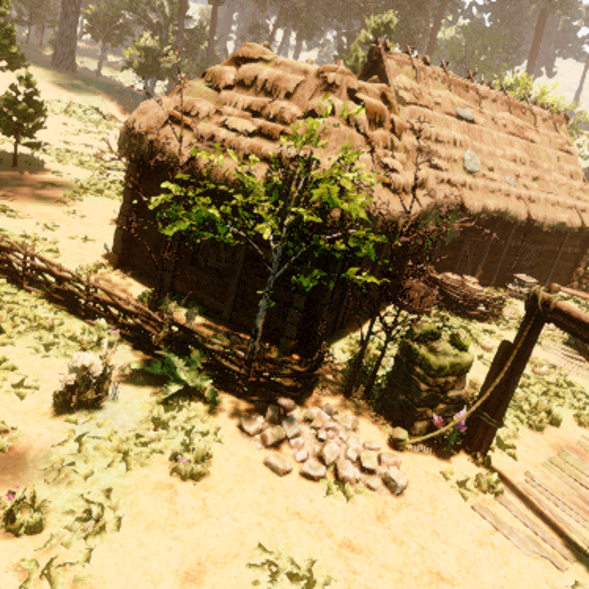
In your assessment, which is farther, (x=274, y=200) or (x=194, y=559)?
(x=274, y=200)

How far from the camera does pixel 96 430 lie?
27.3 ft

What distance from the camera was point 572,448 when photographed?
1120cm

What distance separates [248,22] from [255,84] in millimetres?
74398

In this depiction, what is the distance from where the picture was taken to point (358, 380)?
11572 mm

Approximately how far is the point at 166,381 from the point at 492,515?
6.18m

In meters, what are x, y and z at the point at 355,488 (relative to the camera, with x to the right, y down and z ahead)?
(1.01, 3.09, 8.41)

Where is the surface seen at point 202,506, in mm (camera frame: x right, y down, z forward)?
(-1249, 2895, 7418)

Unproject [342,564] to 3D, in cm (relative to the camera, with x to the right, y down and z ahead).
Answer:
(67, 357, 709)

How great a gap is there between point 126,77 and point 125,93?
69.3 ft

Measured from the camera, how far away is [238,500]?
7.66 meters

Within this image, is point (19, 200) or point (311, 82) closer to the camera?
point (311, 82)

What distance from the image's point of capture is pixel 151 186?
1320cm

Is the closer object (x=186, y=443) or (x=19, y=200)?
(x=186, y=443)

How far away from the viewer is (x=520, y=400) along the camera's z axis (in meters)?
12.0

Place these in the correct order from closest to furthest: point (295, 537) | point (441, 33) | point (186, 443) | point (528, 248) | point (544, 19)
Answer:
point (295, 537) → point (186, 443) → point (528, 248) → point (544, 19) → point (441, 33)

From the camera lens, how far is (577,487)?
389 inches

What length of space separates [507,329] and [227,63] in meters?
12.2

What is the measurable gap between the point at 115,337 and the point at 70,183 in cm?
1250

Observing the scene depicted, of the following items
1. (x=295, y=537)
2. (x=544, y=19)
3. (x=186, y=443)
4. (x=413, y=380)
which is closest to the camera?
(x=295, y=537)

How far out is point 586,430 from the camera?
12062 millimetres

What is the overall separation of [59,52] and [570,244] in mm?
39640

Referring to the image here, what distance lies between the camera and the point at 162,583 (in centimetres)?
630
